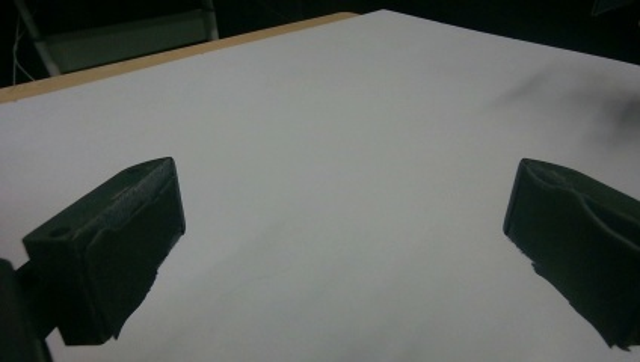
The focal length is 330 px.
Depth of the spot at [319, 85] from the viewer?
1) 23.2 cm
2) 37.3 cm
2
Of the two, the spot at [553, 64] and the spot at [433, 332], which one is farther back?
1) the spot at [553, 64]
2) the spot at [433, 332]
1
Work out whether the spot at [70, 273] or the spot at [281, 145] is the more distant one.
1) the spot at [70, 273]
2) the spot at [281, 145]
2
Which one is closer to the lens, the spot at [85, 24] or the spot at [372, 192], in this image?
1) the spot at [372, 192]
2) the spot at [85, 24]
1
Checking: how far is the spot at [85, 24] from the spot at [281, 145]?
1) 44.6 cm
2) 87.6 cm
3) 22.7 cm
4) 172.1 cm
4
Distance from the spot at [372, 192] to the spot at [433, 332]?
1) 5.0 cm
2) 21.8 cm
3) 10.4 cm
3
